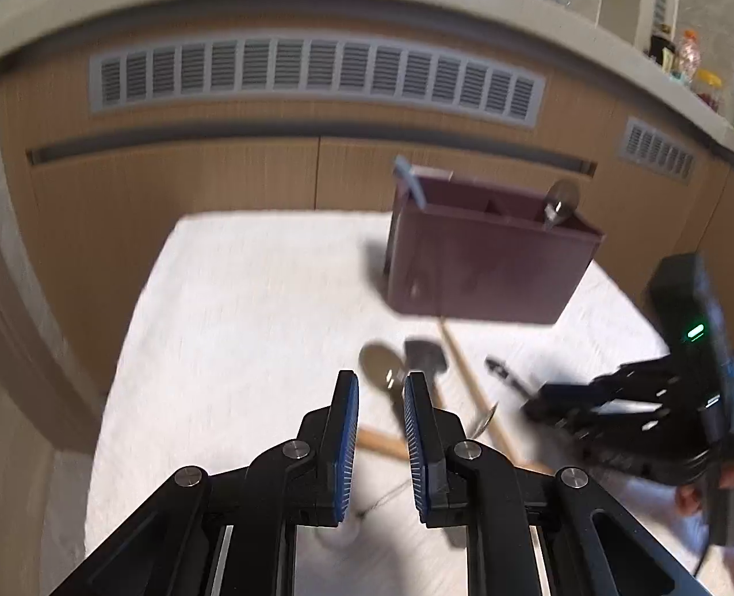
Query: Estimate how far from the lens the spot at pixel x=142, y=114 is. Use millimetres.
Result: The estimated depth of the spot at pixel x=142, y=114 from the camera is 317 mm.
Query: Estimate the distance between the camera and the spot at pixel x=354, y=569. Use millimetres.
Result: Relative to the camera, the spot at pixel x=354, y=569 sits at a depth of 145 mm.
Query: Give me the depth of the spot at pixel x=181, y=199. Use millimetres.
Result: The camera sees the spot at pixel x=181, y=199 at a depth of 399 mm.
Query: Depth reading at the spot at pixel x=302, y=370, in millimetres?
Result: From the lens, the spot at pixel x=302, y=370 is about 246 mm away.
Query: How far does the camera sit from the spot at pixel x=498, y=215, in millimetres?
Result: The spot at pixel x=498, y=215 is at a depth of 295 mm.
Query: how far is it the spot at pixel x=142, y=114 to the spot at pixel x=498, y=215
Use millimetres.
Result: The distance of the spot at pixel x=142, y=114 from the spot at pixel x=498, y=215 is about 412 mm.
